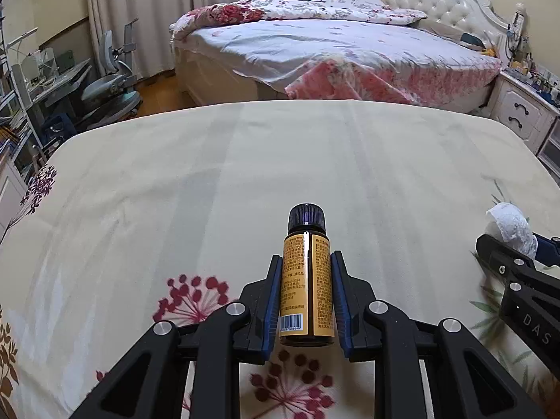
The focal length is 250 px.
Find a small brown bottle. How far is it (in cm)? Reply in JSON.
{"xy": [306, 324], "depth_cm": 8.4}
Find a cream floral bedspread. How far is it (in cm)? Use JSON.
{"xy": [151, 219], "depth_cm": 15.9}
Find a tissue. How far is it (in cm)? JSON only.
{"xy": [509, 226], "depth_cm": 12.0}
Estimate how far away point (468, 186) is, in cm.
19.7
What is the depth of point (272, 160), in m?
0.207
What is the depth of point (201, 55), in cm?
94.3
